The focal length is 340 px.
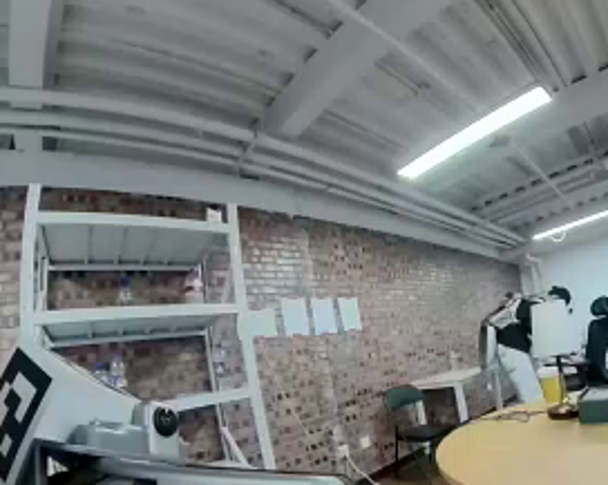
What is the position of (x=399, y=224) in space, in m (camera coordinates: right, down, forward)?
(1.041, -0.226, 3.791)

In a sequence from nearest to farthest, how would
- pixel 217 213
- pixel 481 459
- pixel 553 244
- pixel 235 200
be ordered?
1. pixel 481 459
2. pixel 217 213
3. pixel 235 200
4. pixel 553 244

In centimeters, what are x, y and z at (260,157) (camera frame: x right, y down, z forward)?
(-31.3, -60.0, 255.9)

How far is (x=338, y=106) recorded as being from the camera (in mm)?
2756

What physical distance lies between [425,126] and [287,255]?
1.69 metres

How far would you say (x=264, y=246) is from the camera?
107.70 inches

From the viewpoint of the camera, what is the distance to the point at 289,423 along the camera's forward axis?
7.359 feet

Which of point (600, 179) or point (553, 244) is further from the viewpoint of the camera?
point (553, 244)

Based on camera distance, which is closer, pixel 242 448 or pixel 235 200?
pixel 242 448

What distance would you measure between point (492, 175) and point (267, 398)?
3.46 meters

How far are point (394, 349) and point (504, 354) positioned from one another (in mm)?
1059

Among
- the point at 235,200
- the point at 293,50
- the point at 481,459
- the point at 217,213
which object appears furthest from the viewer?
the point at 235,200

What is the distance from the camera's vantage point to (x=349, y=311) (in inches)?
115.97

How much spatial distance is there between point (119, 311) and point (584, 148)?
14.549ft

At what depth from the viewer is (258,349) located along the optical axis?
2.37m

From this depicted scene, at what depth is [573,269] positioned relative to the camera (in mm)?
4431

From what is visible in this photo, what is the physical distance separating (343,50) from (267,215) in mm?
1346

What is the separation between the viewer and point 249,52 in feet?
7.24

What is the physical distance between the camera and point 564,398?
0.77 metres

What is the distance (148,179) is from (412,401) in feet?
8.80

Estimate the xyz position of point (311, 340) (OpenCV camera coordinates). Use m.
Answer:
(0.042, 0.757, 2.624)

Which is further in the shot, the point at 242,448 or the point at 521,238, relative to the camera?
the point at 521,238

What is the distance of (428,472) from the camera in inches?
86.13
